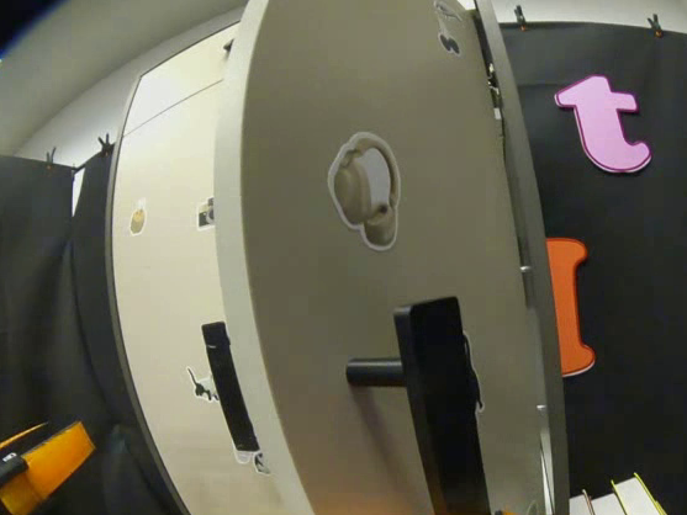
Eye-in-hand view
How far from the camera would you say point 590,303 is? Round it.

Roughly 65 centimeters.

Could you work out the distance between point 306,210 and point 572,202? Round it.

Estimated: 71 centimeters.

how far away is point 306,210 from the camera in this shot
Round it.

Close to 15 centimeters.

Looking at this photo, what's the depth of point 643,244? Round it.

The camera is 62 centimeters from point 643,244.

